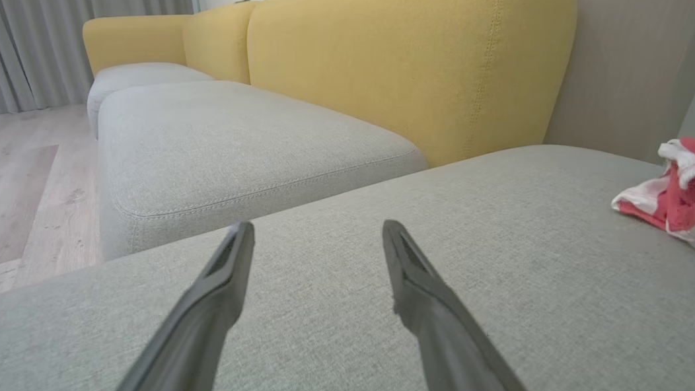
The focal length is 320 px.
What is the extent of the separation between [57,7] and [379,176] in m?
3.351

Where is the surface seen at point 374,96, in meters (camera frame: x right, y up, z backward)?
(0.063, 0.238, -0.793)

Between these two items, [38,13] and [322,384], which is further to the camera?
[38,13]

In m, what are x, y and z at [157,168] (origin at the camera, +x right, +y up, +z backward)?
(-0.281, 0.040, -0.453)

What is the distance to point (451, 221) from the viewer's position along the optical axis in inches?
11.23

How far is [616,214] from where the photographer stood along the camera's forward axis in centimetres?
30.8

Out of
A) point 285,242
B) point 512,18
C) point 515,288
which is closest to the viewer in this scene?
point 515,288

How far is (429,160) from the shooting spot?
70.1 centimetres

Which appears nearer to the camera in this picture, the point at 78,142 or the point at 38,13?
the point at 78,142

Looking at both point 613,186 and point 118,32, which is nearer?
point 613,186

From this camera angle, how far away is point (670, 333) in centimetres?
18.1

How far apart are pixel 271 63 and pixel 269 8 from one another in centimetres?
19.0

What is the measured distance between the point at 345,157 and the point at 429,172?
6.12 inches

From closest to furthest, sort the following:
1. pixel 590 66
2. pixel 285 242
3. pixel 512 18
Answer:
1. pixel 285 242
2. pixel 512 18
3. pixel 590 66

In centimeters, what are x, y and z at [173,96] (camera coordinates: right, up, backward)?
(-50.6, 28.9, -89.9)

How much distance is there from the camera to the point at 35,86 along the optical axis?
7.952ft

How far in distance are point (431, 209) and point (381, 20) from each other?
580 mm

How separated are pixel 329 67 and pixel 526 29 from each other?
0.494 meters

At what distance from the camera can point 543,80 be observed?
2.191 ft

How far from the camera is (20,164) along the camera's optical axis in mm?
1370

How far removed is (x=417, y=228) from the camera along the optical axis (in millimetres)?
275

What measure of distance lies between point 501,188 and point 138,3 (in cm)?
352.6

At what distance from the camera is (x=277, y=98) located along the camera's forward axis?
2.940 feet
